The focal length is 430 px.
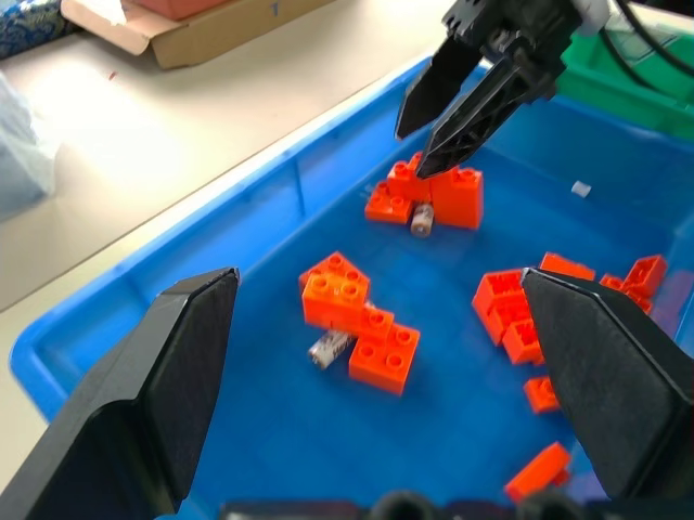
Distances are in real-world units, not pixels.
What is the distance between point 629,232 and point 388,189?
0.160 meters

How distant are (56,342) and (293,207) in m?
0.143

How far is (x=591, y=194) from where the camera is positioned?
29.9 cm

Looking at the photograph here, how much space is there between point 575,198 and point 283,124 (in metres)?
0.232

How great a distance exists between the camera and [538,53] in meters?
0.201

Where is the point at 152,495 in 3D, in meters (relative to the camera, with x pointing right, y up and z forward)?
(-0.030, -0.036, 0.065)

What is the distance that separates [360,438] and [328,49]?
38.8 cm

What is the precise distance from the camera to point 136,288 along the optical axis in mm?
201

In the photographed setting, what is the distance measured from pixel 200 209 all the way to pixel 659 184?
0.927 feet

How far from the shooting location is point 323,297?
20.3 cm

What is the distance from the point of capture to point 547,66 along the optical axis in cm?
20.3

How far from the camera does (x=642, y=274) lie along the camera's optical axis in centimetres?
24.5

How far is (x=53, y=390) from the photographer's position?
0.159 meters

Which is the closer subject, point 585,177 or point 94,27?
point 585,177

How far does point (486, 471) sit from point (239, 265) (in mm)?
168

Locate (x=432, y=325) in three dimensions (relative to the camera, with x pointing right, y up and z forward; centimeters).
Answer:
(4.9, -3.6, 23.8)

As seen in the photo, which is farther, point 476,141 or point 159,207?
point 159,207

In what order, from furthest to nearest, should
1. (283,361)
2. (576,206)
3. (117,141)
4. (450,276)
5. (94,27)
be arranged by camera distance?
1. (94,27)
2. (117,141)
3. (576,206)
4. (450,276)
5. (283,361)

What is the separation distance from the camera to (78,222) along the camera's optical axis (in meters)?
0.292

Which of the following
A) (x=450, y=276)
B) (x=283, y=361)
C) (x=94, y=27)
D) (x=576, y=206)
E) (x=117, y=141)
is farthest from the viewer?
(x=94, y=27)

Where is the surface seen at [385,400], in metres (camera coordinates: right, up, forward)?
(0.020, -0.069, 0.212)

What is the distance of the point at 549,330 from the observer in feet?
0.286

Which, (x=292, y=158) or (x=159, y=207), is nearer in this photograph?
(x=292, y=158)
